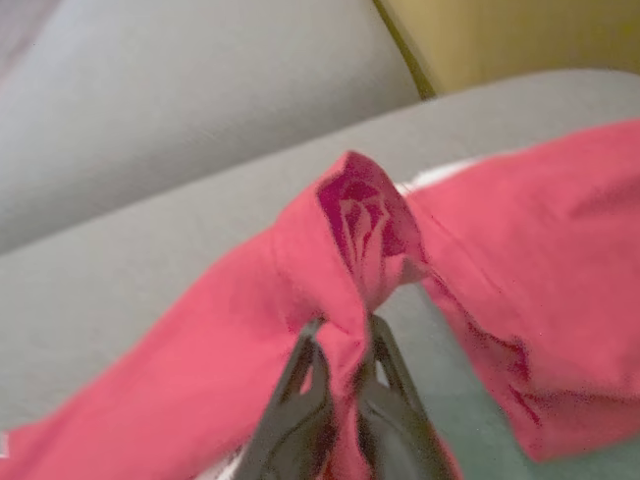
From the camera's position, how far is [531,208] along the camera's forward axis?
19.3 cm

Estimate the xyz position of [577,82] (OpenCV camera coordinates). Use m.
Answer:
(0.179, -0.109, 0.338)

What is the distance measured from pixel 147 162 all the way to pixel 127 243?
187 millimetres

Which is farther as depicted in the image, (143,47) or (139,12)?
(139,12)

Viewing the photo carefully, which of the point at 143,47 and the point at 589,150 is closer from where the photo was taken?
the point at 589,150

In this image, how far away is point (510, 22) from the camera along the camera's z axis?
1.389 feet

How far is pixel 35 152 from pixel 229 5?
0.944 feet

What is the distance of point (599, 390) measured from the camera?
0.452ft

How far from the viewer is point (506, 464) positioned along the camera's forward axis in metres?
0.17

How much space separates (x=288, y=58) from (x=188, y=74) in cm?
10.8

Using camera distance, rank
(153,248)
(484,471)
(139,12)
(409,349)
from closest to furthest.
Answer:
(484,471), (409,349), (153,248), (139,12)

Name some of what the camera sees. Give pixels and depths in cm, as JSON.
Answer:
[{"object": "red garment", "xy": [634, 293], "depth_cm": 16.1}]

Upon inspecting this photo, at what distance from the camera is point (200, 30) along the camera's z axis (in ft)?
1.95

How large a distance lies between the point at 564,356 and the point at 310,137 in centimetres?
37.8

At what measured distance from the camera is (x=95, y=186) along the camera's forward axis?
1.648ft

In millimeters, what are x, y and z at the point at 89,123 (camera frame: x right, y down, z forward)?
(-243, -122, 534)

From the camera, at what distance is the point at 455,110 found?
0.34 metres

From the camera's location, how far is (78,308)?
0.956ft
